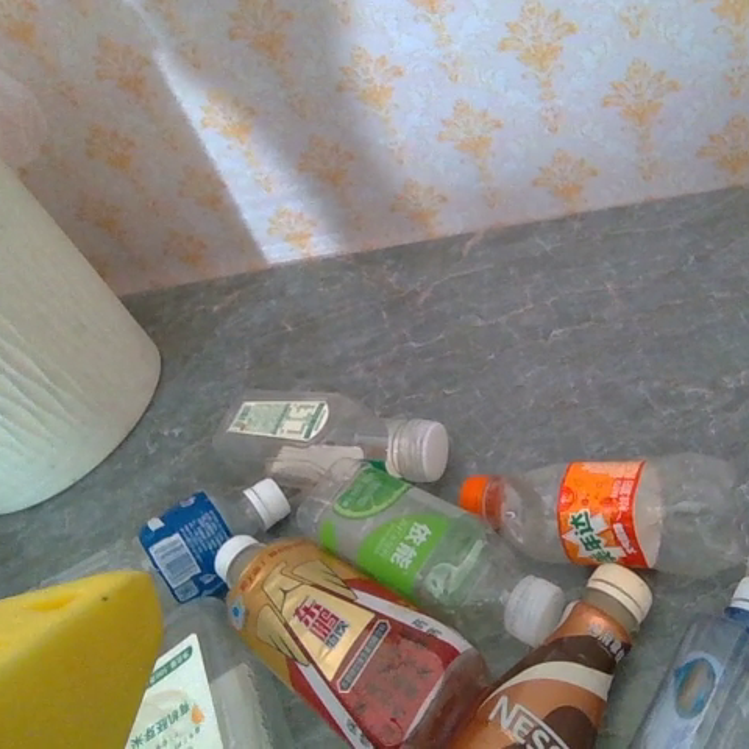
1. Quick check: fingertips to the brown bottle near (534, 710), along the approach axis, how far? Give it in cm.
about 10.0 centimeters
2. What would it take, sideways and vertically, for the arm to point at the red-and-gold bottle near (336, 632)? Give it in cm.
left by 6.1 centimeters; down by 17.3 centimeters
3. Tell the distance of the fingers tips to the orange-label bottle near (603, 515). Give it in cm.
about 22.8 centimeters
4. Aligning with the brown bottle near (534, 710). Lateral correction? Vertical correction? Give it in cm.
right by 3.1 centimeters; down by 17.2 centimeters
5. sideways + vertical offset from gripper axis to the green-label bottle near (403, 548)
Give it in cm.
left by 3.1 centimeters; down by 15.7 centimeters
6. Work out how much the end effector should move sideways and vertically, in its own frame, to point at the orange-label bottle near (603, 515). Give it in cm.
right by 7.1 centimeters; down by 12.8 centimeters
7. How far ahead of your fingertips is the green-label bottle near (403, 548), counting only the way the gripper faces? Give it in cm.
about 18.3 centimeters
